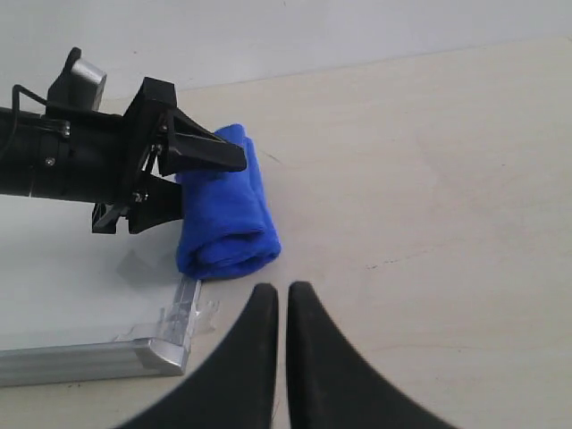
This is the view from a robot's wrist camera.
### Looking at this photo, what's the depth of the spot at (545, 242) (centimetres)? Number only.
33.6

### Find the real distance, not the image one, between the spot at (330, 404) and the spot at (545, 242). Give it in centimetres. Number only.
33.1

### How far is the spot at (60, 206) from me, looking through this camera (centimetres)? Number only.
46.7

